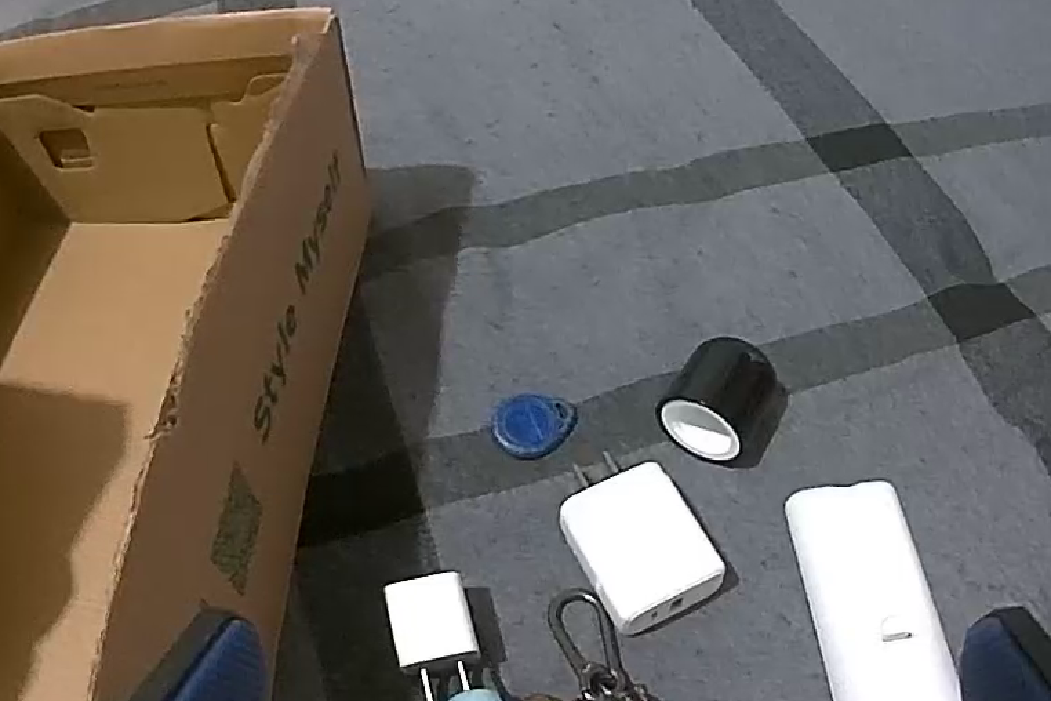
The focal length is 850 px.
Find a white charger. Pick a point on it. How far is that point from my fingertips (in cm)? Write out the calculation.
Where the fingertips would meet: at (627, 604), depth ~ 12.9 cm
White charger: at (643, 547), depth ~ 29.2 cm
Forward = object depth - fingertip depth = 29.2 - 12.9 = 16.3 cm
Right of the fingertips ~ 0.7 cm
Down from the fingertips ~ 2.5 cm
Total distance = sqrt(forward**2 + right**2 + down**2) = sqrt(16.3**2 + 0.7**2 + 2.5**2) = 16.5 cm
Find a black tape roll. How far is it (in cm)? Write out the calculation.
Position in the image: (719, 402)
Edges: (687, 453), (749, 343)
Span in the image = sqrt((749 - 687)**2 + (453 - 343)**2) = 126 px
Physical span ~ 4.9 cm
Depth = focal length * physical span / span in the image = 850 * 4.9 / 126 = 33.1 cm
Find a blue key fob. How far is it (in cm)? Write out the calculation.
Position in the image: (519, 422)
Edges: (490, 426), (575, 426)
Span in the image = 575 - 490 = 85 px
Physical span ~ 3.4 cm
Depth = focal length * physical span / span in the image = 850 * 3.4 / 85 = 34.0 cm
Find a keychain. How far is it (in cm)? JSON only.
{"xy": [595, 698], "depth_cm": 27.6}
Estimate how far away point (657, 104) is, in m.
0.450
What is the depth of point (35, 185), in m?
0.361
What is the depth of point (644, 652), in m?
0.289
